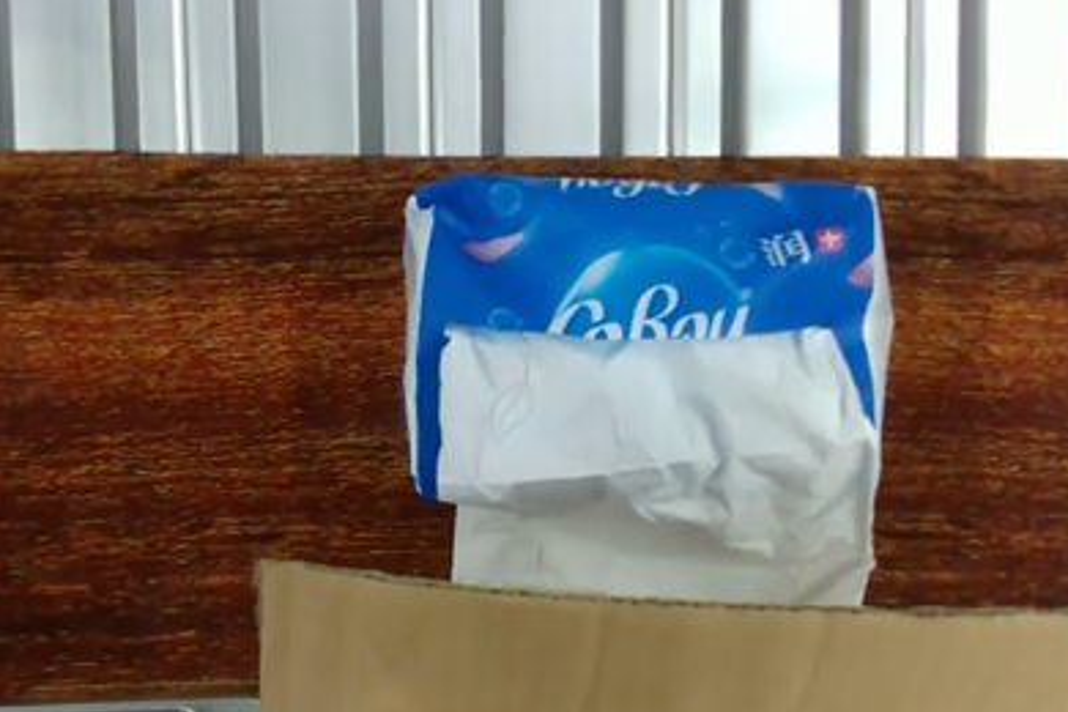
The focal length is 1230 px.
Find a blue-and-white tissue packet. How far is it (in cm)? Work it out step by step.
Location: (650, 316)
Endpoints: (407, 384), (884, 396)
Size in pixels = sqrt((884 - 407)**2 + (396 - 384)**2) = 477 px
Actual size ~ 14.4 cm
Distance from the camera = focal length * actual size / size in pixels = 1230 * 14.4 / 477 = 37.1 cm
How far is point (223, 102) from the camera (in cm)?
41.1
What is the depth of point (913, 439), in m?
0.425
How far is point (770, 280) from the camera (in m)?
0.368
